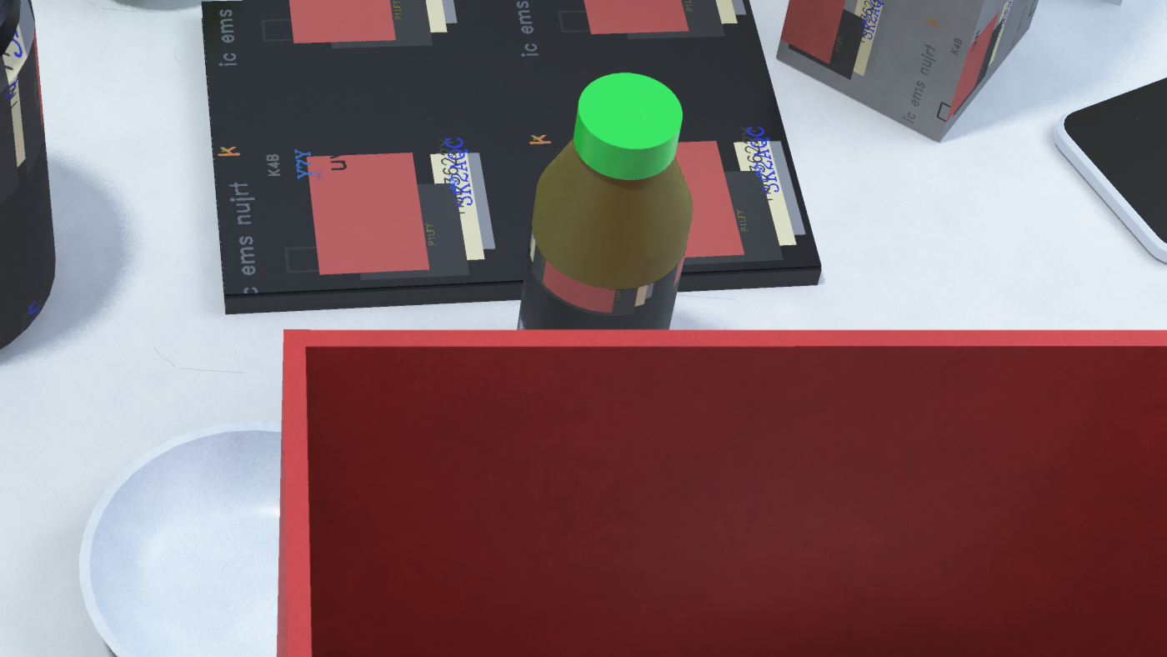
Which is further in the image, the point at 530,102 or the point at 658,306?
the point at 530,102

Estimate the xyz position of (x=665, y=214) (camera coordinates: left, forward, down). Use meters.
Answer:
(-0.024, 0.728, -0.033)

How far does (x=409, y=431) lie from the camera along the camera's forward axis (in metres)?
0.56

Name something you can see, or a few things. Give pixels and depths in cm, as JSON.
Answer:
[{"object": "book", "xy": [463, 138], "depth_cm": 86.2}]

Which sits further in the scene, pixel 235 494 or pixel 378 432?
pixel 235 494

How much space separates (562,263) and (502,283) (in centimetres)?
8.9

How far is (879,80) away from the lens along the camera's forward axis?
2.931 feet

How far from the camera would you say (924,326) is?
33.18 inches

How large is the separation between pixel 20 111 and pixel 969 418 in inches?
12.12

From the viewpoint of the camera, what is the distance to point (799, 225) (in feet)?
2.80

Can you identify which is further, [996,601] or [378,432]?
[996,601]

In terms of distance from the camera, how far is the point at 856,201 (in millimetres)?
876

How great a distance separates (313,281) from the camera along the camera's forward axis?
0.81 metres

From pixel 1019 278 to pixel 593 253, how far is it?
19.9 cm

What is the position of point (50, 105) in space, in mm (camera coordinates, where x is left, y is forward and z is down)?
(184, 864, -77)

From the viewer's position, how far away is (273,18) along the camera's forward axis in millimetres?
889

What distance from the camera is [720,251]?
2.762 ft

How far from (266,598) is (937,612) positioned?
21.3 cm
